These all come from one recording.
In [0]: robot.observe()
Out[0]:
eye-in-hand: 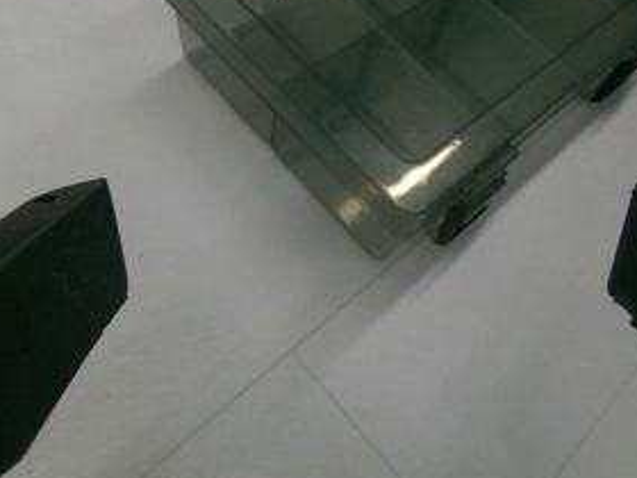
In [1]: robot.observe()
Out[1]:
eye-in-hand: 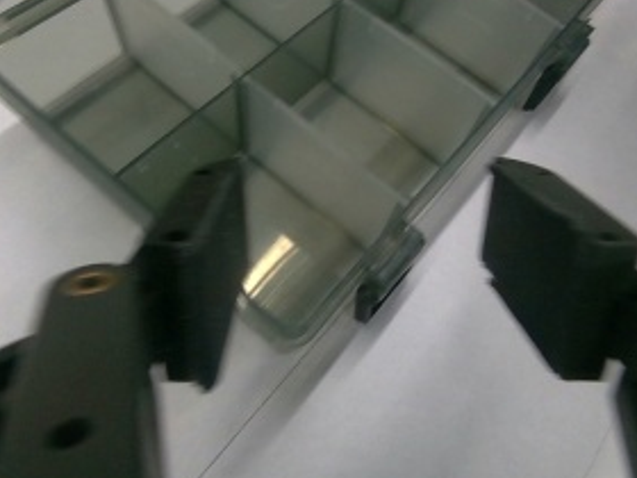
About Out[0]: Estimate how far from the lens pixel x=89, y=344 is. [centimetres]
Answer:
8.0 centimeters
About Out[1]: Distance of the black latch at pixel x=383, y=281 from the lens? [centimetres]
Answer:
13.9 centimeters
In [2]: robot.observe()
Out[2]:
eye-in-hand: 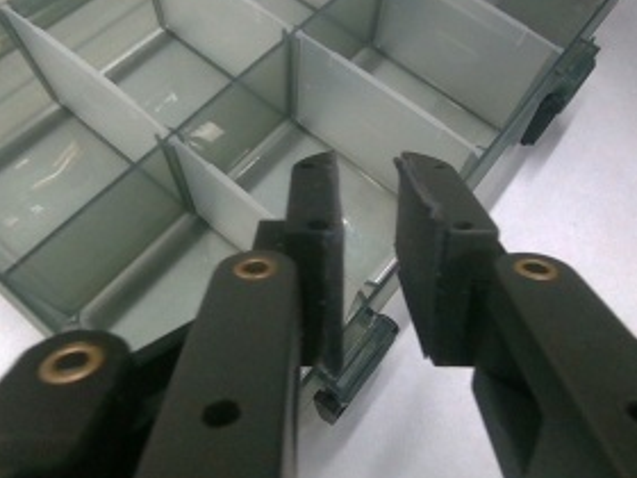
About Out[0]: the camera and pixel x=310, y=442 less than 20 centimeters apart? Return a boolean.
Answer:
true
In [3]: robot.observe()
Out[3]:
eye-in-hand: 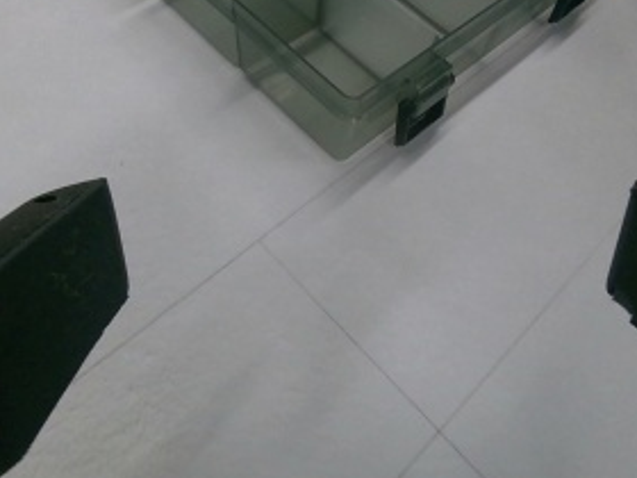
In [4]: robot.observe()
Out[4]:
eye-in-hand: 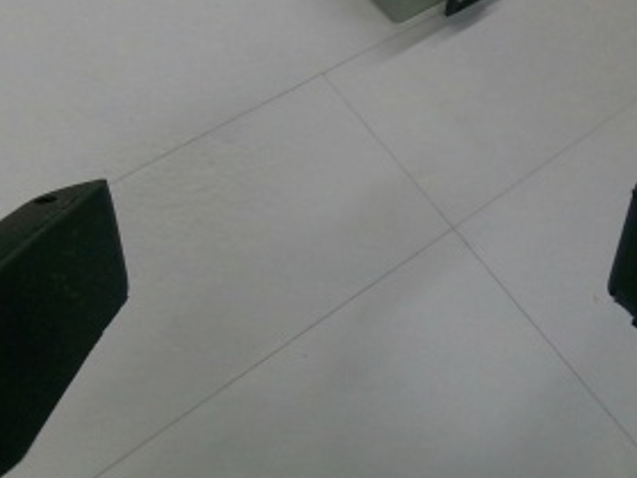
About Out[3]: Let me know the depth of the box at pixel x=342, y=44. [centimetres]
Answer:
22.7 centimeters
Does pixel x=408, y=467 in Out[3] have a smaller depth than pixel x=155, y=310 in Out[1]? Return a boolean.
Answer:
false
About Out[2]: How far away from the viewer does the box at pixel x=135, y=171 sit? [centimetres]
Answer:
11.9 centimeters
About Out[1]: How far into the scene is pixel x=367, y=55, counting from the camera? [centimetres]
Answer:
17.5 centimeters
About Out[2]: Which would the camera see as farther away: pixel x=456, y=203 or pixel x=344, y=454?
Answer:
pixel x=344, y=454
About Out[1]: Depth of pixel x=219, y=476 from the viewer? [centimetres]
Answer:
14.2 centimeters
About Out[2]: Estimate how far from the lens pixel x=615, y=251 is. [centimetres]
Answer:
16.5 centimeters
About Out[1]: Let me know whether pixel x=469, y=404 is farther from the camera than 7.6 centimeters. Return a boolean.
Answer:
true
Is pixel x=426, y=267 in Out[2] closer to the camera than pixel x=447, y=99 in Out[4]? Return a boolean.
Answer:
true
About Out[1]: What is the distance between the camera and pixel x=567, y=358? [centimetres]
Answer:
8.2 centimeters
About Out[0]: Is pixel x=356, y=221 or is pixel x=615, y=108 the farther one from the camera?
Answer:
pixel x=615, y=108
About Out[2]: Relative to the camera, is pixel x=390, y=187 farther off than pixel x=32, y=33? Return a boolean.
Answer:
true
